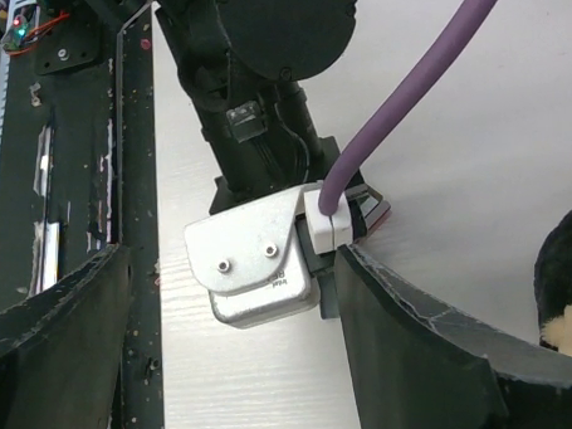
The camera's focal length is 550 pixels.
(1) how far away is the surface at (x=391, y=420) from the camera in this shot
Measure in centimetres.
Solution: The camera is 10.0 cm from the surface at (x=391, y=420).
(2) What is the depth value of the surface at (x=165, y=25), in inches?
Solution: Roughly 10.3 in.
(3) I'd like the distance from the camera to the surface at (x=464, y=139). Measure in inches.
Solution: It's about 15.9 in away.
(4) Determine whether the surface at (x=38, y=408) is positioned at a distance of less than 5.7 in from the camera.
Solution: yes
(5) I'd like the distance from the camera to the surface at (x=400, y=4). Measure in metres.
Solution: The surface at (x=400, y=4) sits about 0.459 m away.
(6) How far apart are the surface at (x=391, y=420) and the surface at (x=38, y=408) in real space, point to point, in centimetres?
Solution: I'd say 6.0 cm.
